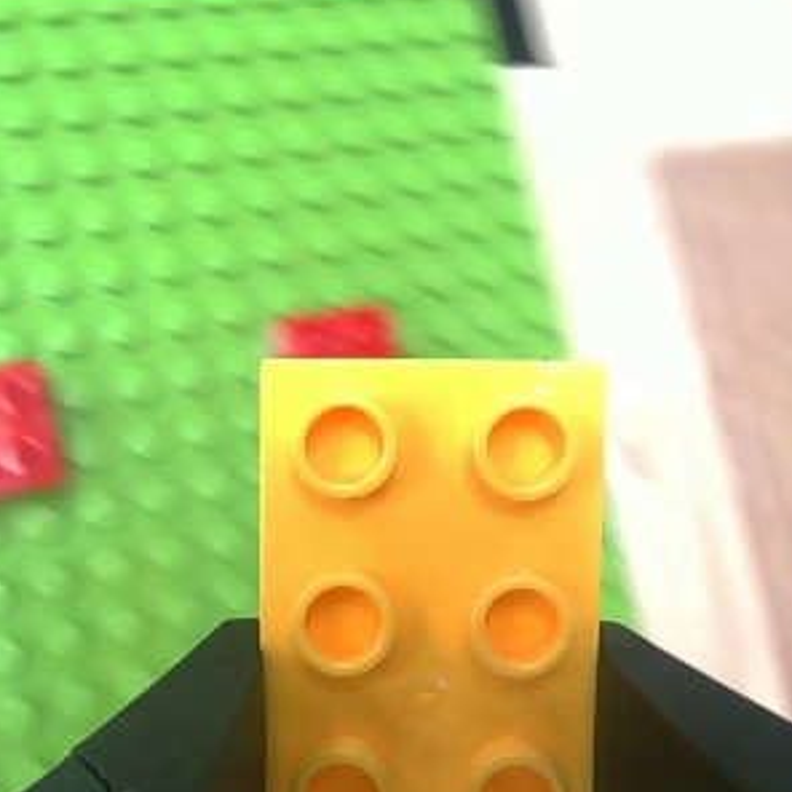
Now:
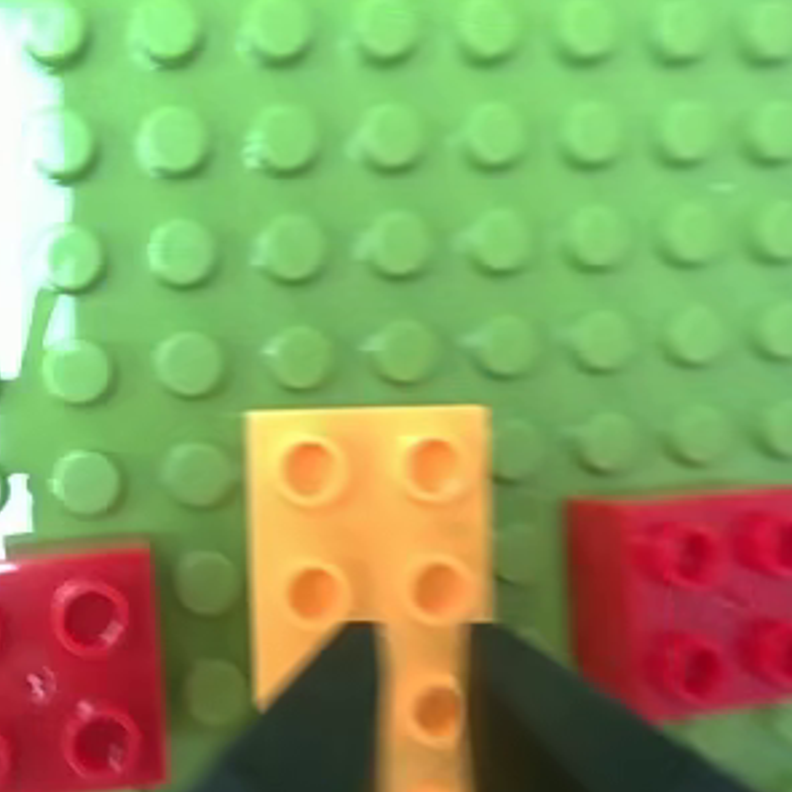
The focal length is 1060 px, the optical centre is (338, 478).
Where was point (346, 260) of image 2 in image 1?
[131, 223]
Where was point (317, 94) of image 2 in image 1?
[104, 142]
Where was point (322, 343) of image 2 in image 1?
[123, 265]
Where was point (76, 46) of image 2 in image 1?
out of view
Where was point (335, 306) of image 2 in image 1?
[129, 247]
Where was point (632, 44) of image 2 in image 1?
[270, 100]
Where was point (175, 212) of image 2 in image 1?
[36, 207]
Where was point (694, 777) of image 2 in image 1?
on the gripper
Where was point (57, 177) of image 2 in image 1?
out of view
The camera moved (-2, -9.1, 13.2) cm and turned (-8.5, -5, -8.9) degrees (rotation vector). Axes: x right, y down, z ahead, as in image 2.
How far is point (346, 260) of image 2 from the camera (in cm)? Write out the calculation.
Match in image 1: (131, 223)
Lens distortion: small
With the camera's turn undone = (131, 223) rotated by (8.5, 5, 8.9) degrees = (273, 30)
Shift in y = 30 − 260 = -230 px
Pixels from centre = 30 − 478 = -448 px
Depth = (focal length × move down − pixels from centre × move ahead) ÷ shift = (1060 × (-9.1) − (-448) × 13.2) ÷ (-230) = (-9646 − (-5913.6)) ÷ (-230) = -3732.4 ÷ (-230) = 16.2 cm
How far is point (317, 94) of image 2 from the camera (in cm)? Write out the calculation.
Match in image 1: (104, 142)
Lens distortion: small
With the camera's turn undone = (104, 142) rotated by (8.5, 5, 8.9) degrees = (257, -62)
Shift in y = -62 − 94 = -156 px
Pixels from centre = -62 − 478 = -540 px
Depth = (focal length × move down − pixels from centre × move ahead) ÷ shift = (1060 × (-9.1) − (-540) × 13.2) ÷ (-156) = (-9646 − (-7128)) ÷ (-156) = -2518 ÷ (-156) = 16.1 cm
